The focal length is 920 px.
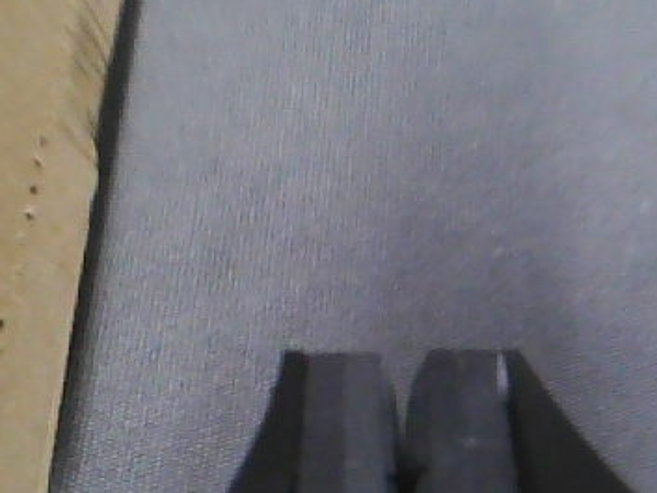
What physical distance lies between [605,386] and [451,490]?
0.242 meters

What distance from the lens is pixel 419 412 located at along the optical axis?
98mm

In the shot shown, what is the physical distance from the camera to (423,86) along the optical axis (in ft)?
1.201

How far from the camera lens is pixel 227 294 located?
0.339m

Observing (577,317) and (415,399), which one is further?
(577,317)

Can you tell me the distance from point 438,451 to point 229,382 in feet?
0.783

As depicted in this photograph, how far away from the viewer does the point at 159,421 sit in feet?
1.055

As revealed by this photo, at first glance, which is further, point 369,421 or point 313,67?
point 313,67

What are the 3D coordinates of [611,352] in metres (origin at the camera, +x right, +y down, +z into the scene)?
(0.097, 0.037, 0.317)

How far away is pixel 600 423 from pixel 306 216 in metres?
0.127

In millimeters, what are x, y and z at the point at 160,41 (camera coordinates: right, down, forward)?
(-69, -85, 385)

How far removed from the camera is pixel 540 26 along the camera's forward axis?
371 mm

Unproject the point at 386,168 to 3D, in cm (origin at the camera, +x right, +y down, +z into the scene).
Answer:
(2.2, -3.0, 35.4)

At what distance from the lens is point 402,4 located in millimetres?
382

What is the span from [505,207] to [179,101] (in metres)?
0.136

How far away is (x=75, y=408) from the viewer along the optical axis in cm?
32.3

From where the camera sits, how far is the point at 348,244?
0.343 m

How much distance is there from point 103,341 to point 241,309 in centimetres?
4.8

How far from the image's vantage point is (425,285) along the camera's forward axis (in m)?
0.335

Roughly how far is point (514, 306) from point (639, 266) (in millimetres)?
47

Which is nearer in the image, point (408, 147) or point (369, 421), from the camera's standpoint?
point (369, 421)
